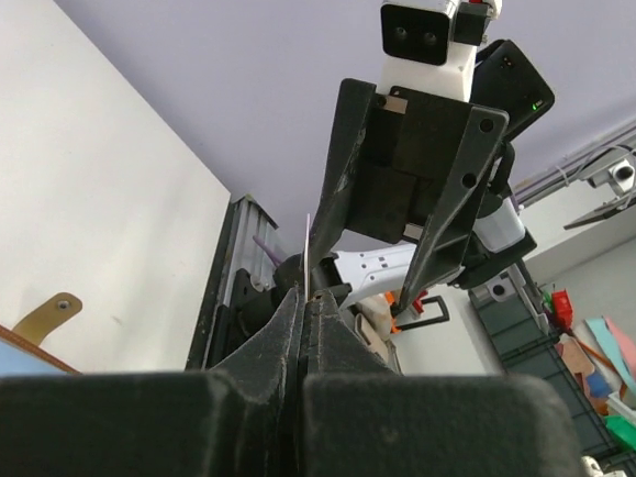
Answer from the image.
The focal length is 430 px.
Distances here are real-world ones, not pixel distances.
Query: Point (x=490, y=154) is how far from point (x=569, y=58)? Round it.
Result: 23 inches
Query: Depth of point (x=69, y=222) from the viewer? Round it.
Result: 16 inches
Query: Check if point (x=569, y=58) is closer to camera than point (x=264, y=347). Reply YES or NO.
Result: NO
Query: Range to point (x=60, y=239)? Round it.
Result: 15 inches
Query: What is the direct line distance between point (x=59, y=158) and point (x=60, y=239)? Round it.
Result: 4 inches
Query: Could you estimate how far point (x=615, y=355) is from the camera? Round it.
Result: 84 inches
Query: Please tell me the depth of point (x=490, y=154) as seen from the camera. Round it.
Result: 9 inches
